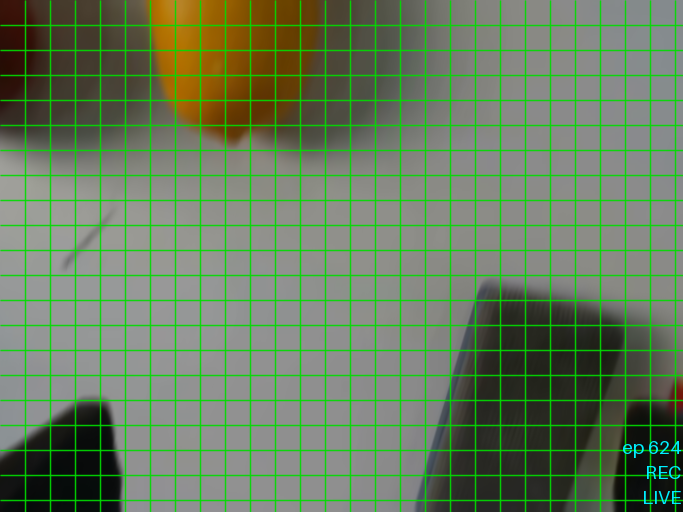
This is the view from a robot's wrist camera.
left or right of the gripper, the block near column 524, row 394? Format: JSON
{"estimate": "right"}
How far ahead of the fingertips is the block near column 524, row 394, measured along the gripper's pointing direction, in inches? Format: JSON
{"estimate_in": 4.8}
